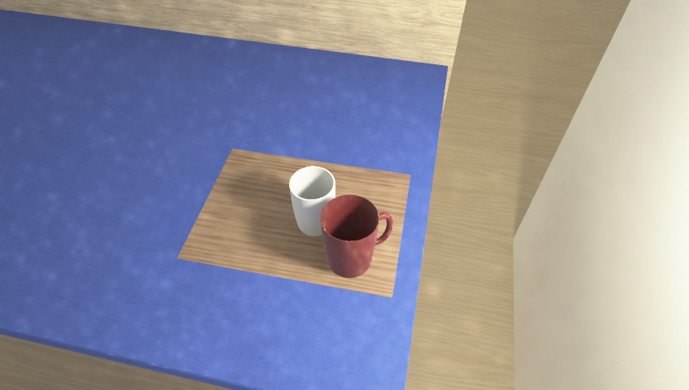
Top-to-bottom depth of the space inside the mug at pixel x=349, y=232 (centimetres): 11
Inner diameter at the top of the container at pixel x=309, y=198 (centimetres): 7
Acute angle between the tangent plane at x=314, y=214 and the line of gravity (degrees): 1
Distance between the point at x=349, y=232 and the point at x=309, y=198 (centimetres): 10
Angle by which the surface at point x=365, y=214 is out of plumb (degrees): 2
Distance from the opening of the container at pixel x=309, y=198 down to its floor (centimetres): 10
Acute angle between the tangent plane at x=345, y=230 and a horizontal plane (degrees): 85
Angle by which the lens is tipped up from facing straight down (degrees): 40
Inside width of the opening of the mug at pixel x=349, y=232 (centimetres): 8
